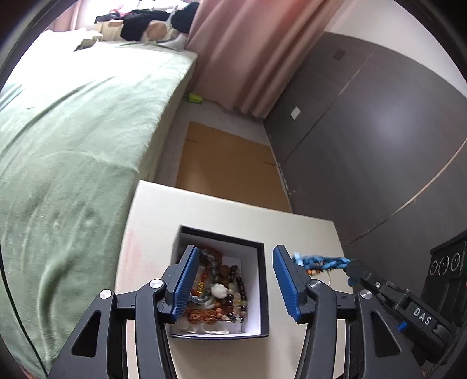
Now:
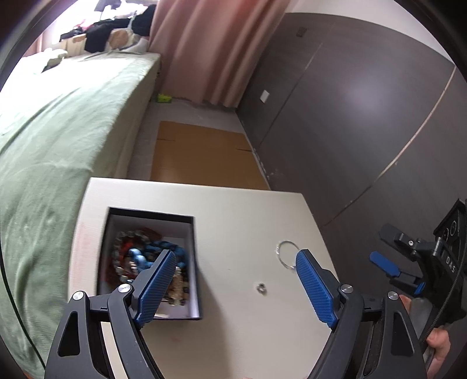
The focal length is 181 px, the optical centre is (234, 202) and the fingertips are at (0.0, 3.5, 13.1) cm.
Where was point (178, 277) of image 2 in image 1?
[237, 297]
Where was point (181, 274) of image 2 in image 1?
[239, 293]
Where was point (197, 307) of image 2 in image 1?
[260, 325]
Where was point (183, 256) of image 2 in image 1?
[241, 276]
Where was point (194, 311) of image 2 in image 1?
[255, 328]
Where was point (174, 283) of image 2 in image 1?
[234, 302]
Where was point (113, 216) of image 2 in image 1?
[183, 234]
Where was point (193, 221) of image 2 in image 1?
[263, 247]
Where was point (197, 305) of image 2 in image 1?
[259, 323]
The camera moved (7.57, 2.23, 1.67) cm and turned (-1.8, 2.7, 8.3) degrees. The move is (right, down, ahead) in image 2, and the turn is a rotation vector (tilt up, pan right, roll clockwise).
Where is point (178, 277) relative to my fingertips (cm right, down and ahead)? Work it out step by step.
Same point in image 1: (237, 297)
Lens distortion: too large to triangulate
Depth by eye: about 19.6 cm
Right of the camera: about -6.7 cm
Down from the camera: about 9.1 cm
From the fingertips = (right, down, depth) - fingertips = (-6.7, 9.1, 19.6) - (0.0, 3.5, 13.1) = (-6.7, 5.6, 6.5) cm
Would closing now pinch that exact spot? no
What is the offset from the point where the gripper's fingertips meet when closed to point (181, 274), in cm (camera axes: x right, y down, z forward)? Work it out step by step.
Same point in image 1: (239, 293)
Lens distortion: too large to triangulate
Depth by eye: about 20.0 cm
Right of the camera: about -6.5 cm
Down from the camera: about 8.7 cm
From the fingertips = (right, down, depth) - fingertips = (-6.5, 8.7, 20.0) - (0.0, 3.5, 13.1) = (-6.5, 5.2, 6.9) cm
Would closing now pinch that exact spot? no
